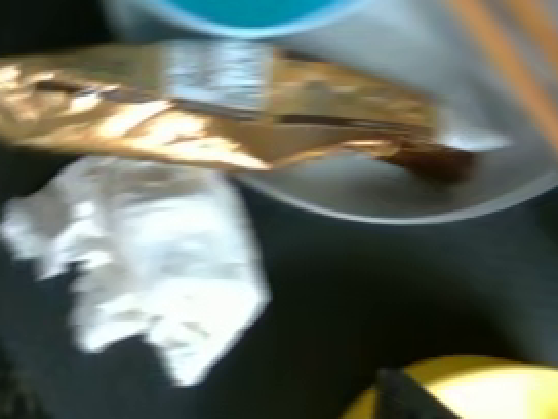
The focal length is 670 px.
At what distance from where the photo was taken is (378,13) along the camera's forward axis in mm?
227

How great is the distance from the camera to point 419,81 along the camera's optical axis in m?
0.230

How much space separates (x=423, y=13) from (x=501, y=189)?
6.4cm

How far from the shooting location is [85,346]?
0.763ft

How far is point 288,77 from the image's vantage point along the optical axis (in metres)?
0.197

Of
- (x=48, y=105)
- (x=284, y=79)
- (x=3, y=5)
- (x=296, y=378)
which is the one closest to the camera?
(x=48, y=105)

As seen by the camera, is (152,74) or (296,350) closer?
(152,74)

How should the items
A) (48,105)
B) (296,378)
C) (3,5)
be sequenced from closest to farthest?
(48,105) → (3,5) → (296,378)

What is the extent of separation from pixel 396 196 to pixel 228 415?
9.7 centimetres

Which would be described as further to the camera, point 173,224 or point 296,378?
point 296,378

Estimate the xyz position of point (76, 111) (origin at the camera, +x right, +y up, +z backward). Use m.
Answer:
(-0.055, 0.026, -0.175)

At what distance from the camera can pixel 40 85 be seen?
17.1 cm

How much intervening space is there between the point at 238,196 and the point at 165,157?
0.162ft

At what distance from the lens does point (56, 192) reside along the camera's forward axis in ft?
0.712

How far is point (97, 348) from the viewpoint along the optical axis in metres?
0.233

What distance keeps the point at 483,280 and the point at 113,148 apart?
13.8cm

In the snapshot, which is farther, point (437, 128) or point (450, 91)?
point (450, 91)

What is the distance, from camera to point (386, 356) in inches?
9.54

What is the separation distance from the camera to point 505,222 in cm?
24.2

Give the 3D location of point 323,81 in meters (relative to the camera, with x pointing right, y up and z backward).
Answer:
(0.013, 0.039, -0.200)

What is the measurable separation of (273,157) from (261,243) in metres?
0.048

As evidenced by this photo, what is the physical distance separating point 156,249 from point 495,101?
0.124m

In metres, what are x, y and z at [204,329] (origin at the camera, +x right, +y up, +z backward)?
(-0.024, -0.038, -0.211)
